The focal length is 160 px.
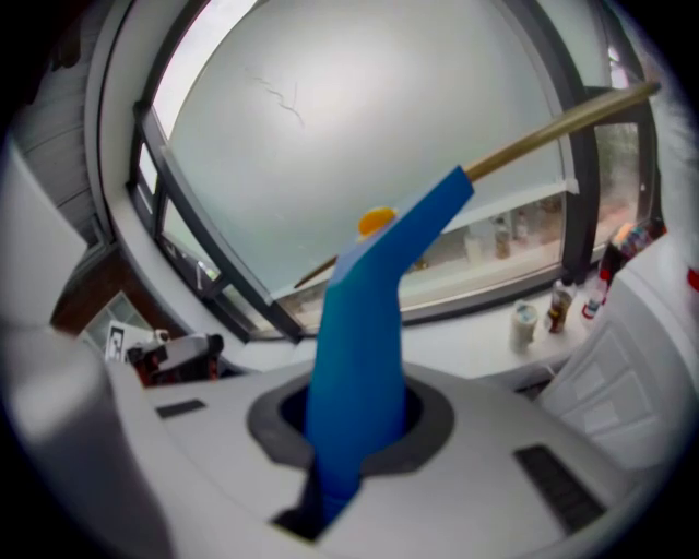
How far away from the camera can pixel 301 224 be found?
668 mm

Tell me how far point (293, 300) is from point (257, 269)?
0.324m

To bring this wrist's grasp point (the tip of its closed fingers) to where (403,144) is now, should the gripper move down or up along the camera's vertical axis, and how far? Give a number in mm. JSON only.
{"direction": "up", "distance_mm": 451}

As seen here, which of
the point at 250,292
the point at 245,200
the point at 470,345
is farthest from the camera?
the point at 250,292

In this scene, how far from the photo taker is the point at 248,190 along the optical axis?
623 millimetres

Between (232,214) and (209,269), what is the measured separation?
109.8 cm

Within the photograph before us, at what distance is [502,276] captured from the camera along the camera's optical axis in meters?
0.617

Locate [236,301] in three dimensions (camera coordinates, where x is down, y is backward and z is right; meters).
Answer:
(0.292, -1.521, -1.243)

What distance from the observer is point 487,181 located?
402mm

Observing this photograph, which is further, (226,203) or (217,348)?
(226,203)

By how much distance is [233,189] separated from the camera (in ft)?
2.080

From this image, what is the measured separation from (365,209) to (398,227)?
0.550 metres

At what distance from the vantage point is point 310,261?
77.9 cm

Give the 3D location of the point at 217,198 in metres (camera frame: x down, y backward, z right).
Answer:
(-0.407, -0.680, -0.720)

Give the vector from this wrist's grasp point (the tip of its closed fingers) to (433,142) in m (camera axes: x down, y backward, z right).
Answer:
(-0.451, -0.280, 0.247)

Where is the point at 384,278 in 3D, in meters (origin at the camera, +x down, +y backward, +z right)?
(0.002, -0.061, 0.012)

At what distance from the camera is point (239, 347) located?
4.932 feet

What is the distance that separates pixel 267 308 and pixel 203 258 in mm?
993

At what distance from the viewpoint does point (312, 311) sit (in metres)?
1.116

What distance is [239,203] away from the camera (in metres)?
0.672

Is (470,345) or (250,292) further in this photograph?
(250,292)

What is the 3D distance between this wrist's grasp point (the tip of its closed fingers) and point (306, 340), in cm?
115.3

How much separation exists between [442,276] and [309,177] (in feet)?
2.935

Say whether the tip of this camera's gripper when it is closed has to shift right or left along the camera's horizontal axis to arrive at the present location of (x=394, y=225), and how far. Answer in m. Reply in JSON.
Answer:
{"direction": "right", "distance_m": 0.024}

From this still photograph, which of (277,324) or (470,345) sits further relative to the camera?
(277,324)

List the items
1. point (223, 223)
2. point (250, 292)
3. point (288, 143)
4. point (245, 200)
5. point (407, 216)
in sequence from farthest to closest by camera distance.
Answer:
point (250, 292), point (223, 223), point (245, 200), point (288, 143), point (407, 216)

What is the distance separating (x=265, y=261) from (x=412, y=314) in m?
0.834
